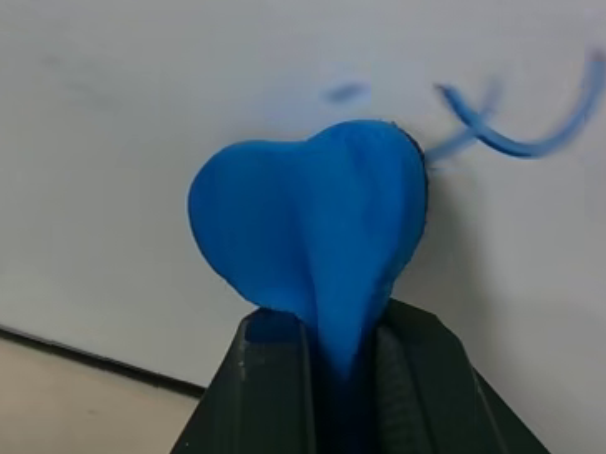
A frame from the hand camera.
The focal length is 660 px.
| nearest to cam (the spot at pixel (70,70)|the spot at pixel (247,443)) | the spot at pixel (247,443) |
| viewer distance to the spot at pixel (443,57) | 90 mm |
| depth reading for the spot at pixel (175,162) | 109 mm |
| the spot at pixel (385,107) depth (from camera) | 95 mm |
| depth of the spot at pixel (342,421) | 83 mm |
